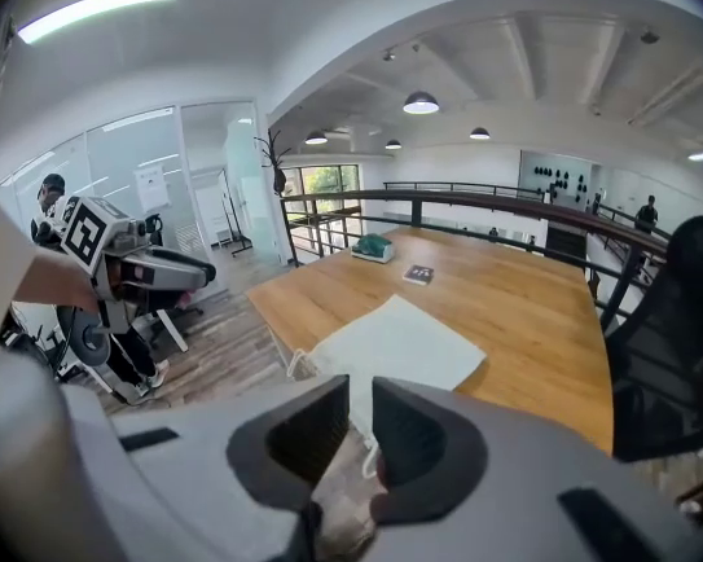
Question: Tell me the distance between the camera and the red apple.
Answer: no red apple visible

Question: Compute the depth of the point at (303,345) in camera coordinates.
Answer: approx. 16.4 inches

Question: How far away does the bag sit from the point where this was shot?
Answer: approx. 14.7 inches

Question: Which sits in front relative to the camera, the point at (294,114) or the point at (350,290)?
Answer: the point at (350,290)

